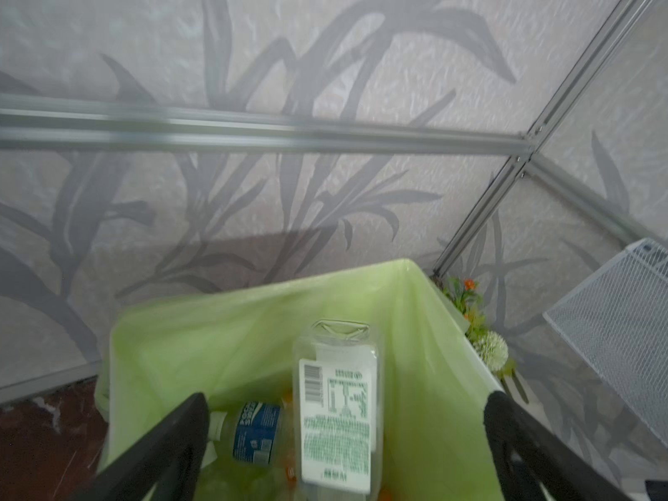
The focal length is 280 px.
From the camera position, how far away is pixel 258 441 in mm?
312

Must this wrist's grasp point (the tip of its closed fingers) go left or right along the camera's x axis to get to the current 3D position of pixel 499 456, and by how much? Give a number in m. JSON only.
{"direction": "right", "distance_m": 0.047}

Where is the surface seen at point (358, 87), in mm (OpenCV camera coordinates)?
(32, -193, 353)

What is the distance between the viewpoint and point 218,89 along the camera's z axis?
0.292 m

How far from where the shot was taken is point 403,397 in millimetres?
361

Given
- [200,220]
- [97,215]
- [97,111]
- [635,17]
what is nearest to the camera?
[97,111]

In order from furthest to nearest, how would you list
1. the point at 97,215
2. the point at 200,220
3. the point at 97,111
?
the point at 200,220 → the point at 97,215 → the point at 97,111

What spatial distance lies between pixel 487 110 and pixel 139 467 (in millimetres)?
586

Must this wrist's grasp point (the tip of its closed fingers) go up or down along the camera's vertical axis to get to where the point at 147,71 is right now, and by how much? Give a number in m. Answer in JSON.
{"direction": "up", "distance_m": 0.200}

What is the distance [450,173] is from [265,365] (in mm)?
477

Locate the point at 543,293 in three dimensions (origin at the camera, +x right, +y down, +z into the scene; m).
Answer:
(0.476, 0.091, 0.613)

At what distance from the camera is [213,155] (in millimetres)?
338

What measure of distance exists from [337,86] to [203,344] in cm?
30.3

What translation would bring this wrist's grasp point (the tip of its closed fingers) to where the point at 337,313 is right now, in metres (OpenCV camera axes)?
(0.001, 0.021, 0.248)

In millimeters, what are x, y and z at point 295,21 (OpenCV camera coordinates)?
(-37, -210, 278)

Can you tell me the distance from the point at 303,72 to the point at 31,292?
40.7 cm

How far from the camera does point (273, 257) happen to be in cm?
50.8

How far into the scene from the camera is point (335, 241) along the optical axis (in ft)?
1.828

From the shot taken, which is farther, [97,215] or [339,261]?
[339,261]

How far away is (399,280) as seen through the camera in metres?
0.333

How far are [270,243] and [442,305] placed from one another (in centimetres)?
29.9

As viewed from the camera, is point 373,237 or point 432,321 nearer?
point 432,321

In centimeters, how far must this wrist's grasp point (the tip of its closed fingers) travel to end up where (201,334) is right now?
20.0

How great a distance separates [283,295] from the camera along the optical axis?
0.889 feet

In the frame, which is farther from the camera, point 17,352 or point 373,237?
point 373,237

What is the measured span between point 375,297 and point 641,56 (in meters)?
0.574

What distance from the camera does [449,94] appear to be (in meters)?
0.419
